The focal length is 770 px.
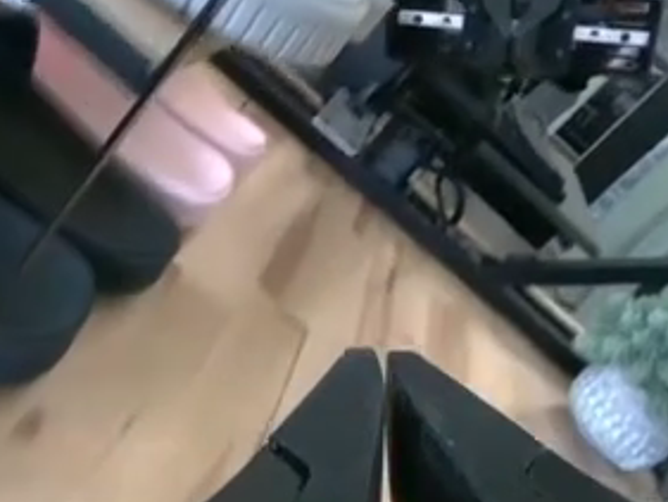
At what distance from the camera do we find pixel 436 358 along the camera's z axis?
0.55m

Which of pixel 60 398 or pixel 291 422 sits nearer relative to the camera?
pixel 291 422

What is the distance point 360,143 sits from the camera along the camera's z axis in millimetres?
717

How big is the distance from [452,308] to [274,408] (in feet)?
1.01

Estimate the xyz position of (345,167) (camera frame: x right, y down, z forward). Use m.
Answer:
(0.010, -0.077, 0.711)

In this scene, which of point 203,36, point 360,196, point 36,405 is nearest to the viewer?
point 203,36

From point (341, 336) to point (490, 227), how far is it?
367 millimetres

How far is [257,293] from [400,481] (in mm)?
354

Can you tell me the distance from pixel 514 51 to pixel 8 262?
365 mm

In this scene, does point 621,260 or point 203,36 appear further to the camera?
point 621,260

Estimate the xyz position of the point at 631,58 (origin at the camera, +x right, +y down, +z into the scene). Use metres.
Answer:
(0.201, -0.131, 0.525)

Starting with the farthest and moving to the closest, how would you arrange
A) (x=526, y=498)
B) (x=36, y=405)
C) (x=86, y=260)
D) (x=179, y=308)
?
1. (x=179, y=308)
2. (x=86, y=260)
3. (x=36, y=405)
4. (x=526, y=498)

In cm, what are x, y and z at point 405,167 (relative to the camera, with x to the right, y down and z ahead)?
(6.5, -7.7, 71.1)

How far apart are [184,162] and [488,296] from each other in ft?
1.24

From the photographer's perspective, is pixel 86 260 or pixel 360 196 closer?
pixel 86 260

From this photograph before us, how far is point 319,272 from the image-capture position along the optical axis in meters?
0.52

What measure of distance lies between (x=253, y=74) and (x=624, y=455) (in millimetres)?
452

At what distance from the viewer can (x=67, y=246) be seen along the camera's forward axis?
301 millimetres

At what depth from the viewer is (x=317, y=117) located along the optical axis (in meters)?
0.71

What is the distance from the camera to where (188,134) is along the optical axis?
0.48 m

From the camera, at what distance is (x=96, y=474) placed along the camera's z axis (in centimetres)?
26.9

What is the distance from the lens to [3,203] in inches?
11.60

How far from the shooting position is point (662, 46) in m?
0.52
